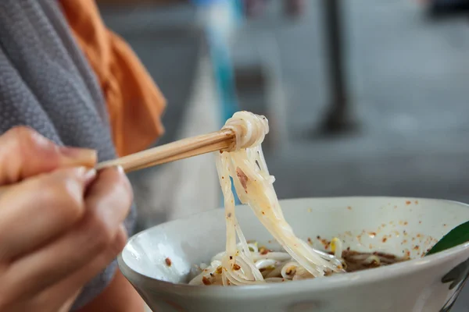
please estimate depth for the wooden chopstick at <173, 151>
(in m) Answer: 0.391
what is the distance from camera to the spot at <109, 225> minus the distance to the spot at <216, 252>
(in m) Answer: -0.112
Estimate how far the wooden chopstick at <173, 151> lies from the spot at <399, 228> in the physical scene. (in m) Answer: 0.123
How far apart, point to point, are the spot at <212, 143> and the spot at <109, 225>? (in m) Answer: 0.084
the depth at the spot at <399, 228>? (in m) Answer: 0.443
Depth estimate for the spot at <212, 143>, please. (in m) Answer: 0.415
